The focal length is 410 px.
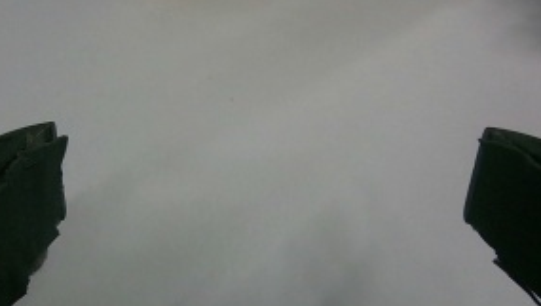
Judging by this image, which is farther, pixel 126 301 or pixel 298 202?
pixel 298 202

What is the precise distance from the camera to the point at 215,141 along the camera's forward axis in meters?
0.183

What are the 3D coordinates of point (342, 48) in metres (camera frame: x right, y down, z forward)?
(0.044, -0.065, 0.258)

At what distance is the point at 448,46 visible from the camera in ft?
0.954

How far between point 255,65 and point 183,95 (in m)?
0.049

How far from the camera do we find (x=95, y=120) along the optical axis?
173 millimetres

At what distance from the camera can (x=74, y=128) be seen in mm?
168

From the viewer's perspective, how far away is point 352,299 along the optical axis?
0.152 m

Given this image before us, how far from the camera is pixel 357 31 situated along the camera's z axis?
0.906 ft

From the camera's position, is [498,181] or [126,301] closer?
[498,181]

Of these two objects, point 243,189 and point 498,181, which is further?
point 243,189

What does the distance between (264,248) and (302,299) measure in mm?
22

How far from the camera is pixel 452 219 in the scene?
189 mm

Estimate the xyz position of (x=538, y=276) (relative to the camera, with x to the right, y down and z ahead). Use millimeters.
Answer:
(48, 22, 81)

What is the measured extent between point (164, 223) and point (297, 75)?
0.386ft

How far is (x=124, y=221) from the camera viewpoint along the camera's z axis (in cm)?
14.7

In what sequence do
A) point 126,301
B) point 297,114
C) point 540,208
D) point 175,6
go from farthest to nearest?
point 175,6
point 297,114
point 126,301
point 540,208

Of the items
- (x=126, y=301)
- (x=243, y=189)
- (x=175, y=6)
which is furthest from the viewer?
(x=175, y=6)

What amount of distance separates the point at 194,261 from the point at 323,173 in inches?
2.79

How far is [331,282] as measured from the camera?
0.507ft

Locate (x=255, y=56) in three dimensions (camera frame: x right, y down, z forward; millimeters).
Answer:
(-9, -55, 232)

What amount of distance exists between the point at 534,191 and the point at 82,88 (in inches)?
6.88

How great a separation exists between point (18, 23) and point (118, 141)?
0.099m
